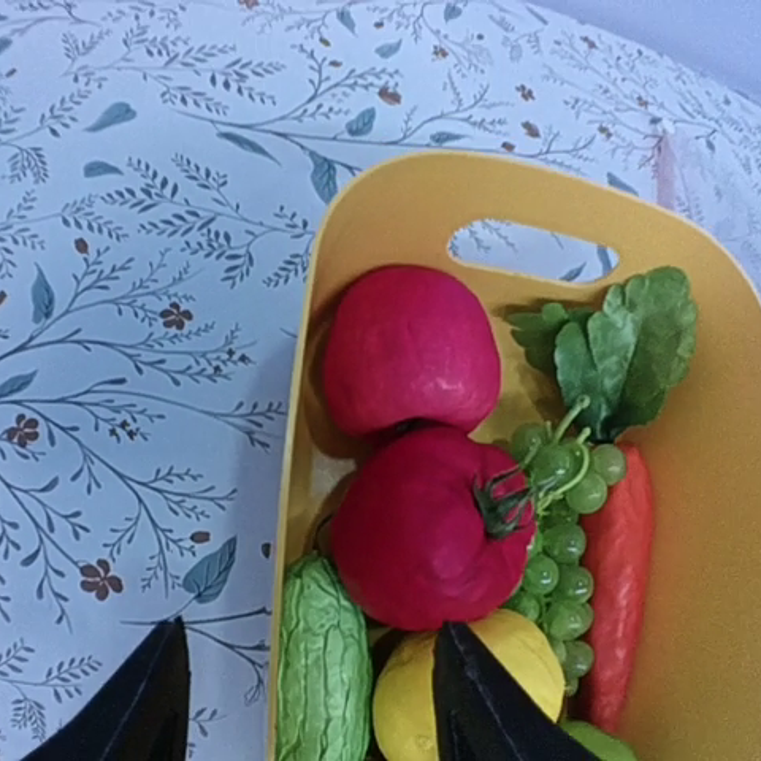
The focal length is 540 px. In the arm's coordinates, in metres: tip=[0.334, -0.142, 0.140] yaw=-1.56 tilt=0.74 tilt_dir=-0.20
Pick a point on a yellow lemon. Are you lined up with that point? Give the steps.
Yellow lemon: at (403, 706)
Where the gripper would land if it went straight down: (252, 577)
Gap right in the picture ≈ 0.051 m
Gap up in the picture ≈ -0.046 m
Picture right, in the arm's axes = (cos(yaw), sin(yaw)) = (cos(-1.56), sin(-1.56)) = (0.011, -1.000)
Picture up, in the arm's axes = (-sin(yaw), cos(yaw)) = (1.000, 0.011)
Move = gap right · picture right + gap up · picture up = 0.051 · (0.011, -1.000) + (-0.046) · (1.000, 0.011) = (-0.045, -0.052) m
Goal = tip + move = (0.334, -0.142) + (-0.045, -0.052) = (0.289, -0.194) m
Distance to move = √((-0.045)² + (-0.052)²) = 0.069 m
Lined up (within 0.02 m)? 0.069 ≥ 0.02, so no
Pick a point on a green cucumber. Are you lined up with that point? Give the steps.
Green cucumber: at (324, 666)
Where the gripper would land if it went straight down: (252, 577)
Gap right in the picture ≈ 0.024 m
Gap up in the picture ≈ -0.030 m
Picture right, in the arm's axes = (cos(yaw), sin(yaw)) = (cos(-1.56), sin(-1.56)) = (0.011, -1.000)
Picture up, in the arm's axes = (-sin(yaw), cos(yaw)) = (1.000, 0.011)
Move = gap right · picture right + gap up · picture up = 0.024 · (0.011, -1.000) + (-0.030) · (1.000, 0.011) = (-0.030, -0.024) m
Goal = tip + move = (0.334, -0.142) + (-0.030, -0.024) = (0.304, -0.166) m
Distance to move = √((-0.030)² + (-0.024)²) = 0.038 m
Lined up (within 0.02 m)? 0.038 ≥ 0.02, so no
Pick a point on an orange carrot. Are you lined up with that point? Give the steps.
Orange carrot: at (620, 571)
Where the gripper would land if it went straight down: (252, 577)
Gap right in the picture ≈ 0.168 m
Gap up in the picture ≈ -0.007 m
Picture right, in the arm's axes = (cos(yaw), sin(yaw)) = (cos(-1.56), sin(-1.56)) = (0.011, -1.000)
Picture up, in the arm's axes = (-sin(yaw), cos(yaw)) = (1.000, 0.011)
Move = gap right · picture right + gap up · picture up = 0.168 · (0.011, -1.000) + (-0.007) · (1.000, 0.011) = (-0.005, -0.168) m
Goal = tip + move = (0.334, -0.142) + (-0.005, -0.168) = (0.329, -0.310) m
Distance to move = √((-0.005)² + (-0.168)²) = 0.168 m
Lined up (within 0.02 m)? 0.168 ≥ 0.02, so no
